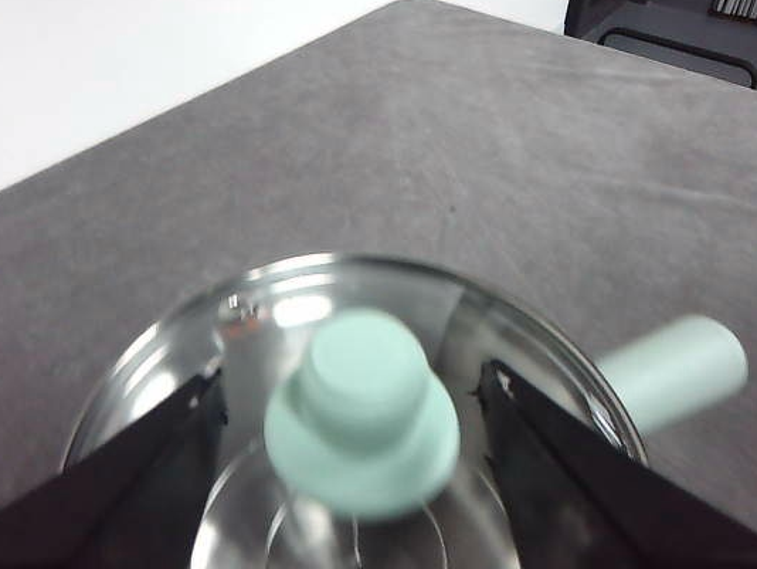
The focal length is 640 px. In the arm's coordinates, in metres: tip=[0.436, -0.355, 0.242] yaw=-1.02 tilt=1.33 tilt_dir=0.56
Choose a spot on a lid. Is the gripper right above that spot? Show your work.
Lid: at (250, 328)
Where the gripper would land: (365, 517)
Error right in the picture ~ -0.041 m
Error up in the picture ~ 0.086 m
Picture right, in the arm's axes = (cos(yaw), sin(yaw)) = (cos(-1.02), sin(-1.02)) = (0.523, -0.852)
Picture up, in the arm's axes = (-sin(yaw), cos(yaw)) = (0.852, 0.523)
Move = error right * picture right + error up * picture up = -0.041 * (0.523, -0.852) + 0.086 * (0.852, 0.523) = (0.052, 0.080) m
Target = tip + move = (0.436, -0.355) + (0.052, 0.080) = (0.488, -0.275) m
Distance to move = sqrt(0.052**2 + 0.080**2) = 0.095 m
Lined up (within 0.02 m)? 0.095 >= 0.02, so no
